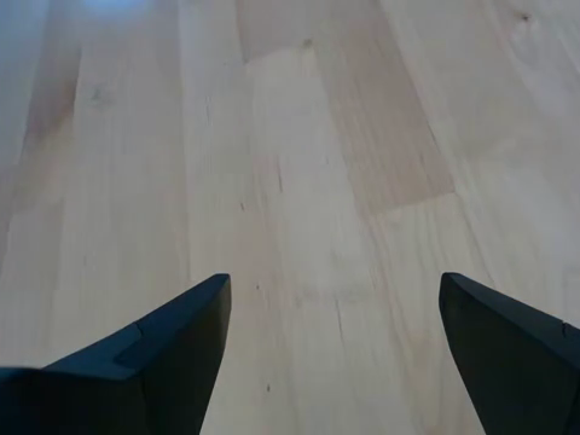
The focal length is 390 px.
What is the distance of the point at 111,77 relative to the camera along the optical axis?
0.996ft

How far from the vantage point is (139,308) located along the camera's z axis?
213 millimetres

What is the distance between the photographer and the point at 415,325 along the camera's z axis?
166mm

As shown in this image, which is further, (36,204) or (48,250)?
(36,204)

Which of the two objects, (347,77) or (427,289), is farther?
(347,77)

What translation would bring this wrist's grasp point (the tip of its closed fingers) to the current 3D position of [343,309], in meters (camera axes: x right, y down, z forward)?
(0.013, 0.022, 0.069)

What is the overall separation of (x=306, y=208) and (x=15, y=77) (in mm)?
316

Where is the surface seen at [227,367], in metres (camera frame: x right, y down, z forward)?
(-0.029, 0.071, 0.185)

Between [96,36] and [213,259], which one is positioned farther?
[96,36]

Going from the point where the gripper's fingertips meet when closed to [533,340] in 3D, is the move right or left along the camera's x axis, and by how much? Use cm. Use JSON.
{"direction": "right", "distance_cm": 3.1}

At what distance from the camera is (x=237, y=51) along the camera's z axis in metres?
0.268

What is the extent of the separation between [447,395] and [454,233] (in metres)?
0.068

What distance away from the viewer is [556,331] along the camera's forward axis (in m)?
0.070

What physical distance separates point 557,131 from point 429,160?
5.8cm

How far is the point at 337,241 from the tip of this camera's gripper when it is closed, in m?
0.084

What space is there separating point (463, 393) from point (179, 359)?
0.411 feet

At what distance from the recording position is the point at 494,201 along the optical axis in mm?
175

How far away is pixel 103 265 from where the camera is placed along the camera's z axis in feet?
0.765

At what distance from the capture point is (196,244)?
0.218m

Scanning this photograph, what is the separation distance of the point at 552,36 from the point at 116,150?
0.268 metres

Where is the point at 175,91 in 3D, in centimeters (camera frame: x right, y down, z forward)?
(-7.9, -8.8, 27.3)

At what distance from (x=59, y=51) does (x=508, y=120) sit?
0.358 m

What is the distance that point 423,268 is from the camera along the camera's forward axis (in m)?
0.174

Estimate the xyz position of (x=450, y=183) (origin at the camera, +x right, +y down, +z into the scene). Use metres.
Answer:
(0.076, -0.016, 0.185)

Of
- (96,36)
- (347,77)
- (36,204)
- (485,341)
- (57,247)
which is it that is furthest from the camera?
(96,36)

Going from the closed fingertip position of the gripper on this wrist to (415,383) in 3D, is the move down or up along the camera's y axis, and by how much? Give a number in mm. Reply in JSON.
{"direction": "down", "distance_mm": 47}

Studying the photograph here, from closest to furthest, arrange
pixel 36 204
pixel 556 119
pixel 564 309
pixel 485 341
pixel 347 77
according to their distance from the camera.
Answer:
pixel 485 341 → pixel 564 309 → pixel 556 119 → pixel 347 77 → pixel 36 204
